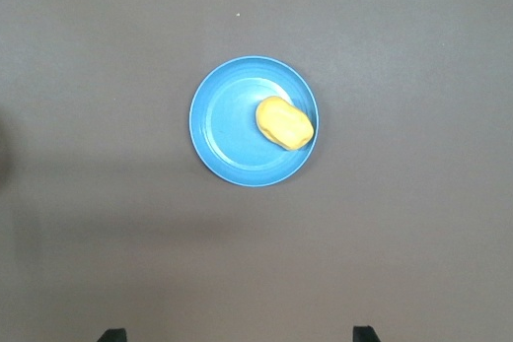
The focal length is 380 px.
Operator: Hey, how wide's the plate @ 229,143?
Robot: around 19.8 centimetres
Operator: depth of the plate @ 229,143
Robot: around 60.7 centimetres
